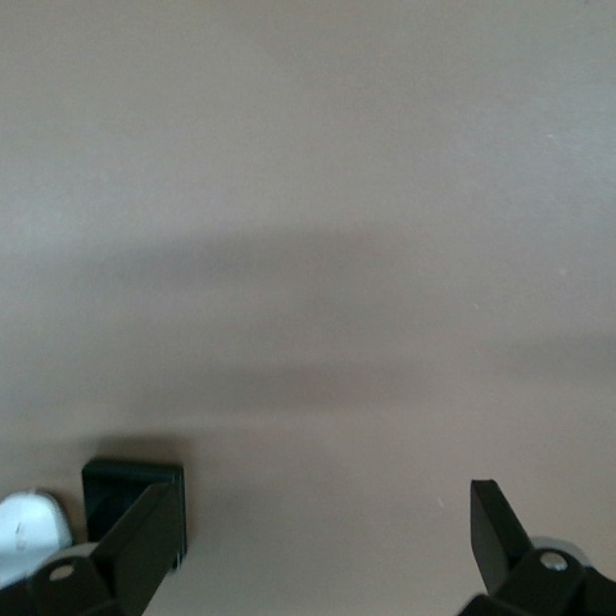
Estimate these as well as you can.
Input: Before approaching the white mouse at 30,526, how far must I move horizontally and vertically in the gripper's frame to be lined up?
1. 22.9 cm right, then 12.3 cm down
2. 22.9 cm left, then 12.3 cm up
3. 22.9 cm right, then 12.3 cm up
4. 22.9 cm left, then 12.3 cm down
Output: 4
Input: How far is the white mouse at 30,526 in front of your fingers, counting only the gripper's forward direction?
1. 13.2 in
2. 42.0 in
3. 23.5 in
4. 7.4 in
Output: 4
